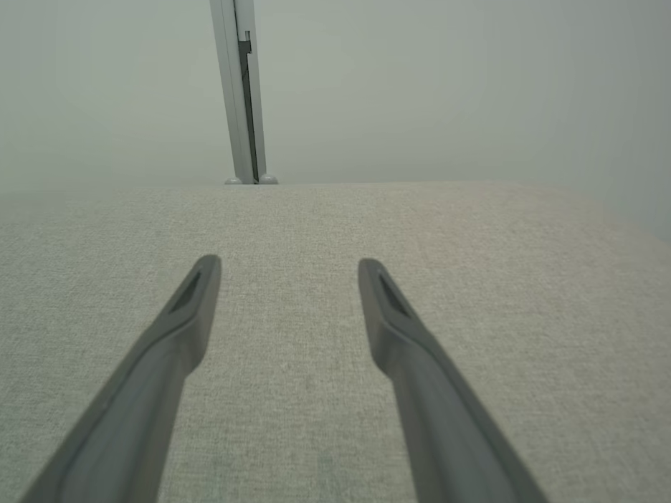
Q1. Need depth of pixel (211, 62) from the camera. Give it in millimeters.
A1. 578

Q2. Compare pixel (346, 219) with pixel (631, 440): which one is closer to the camera?
A2. pixel (631, 440)

Q3. Pixel (358, 358) is how far from the camera (millimeters)?
A3. 207

